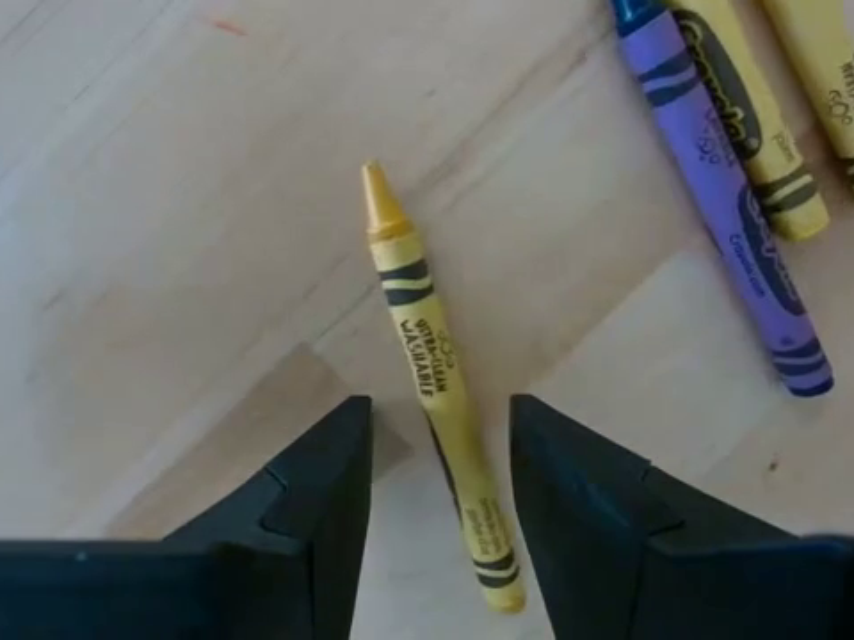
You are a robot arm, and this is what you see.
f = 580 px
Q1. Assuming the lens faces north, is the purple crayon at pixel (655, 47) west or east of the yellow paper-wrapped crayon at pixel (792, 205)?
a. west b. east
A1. a. west

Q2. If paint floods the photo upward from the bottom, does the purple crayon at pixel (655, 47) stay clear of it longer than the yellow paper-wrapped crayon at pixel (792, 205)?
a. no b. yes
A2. b. yes

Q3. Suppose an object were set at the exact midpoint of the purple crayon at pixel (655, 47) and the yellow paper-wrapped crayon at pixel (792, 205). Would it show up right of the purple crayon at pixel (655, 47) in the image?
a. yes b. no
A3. a. yes

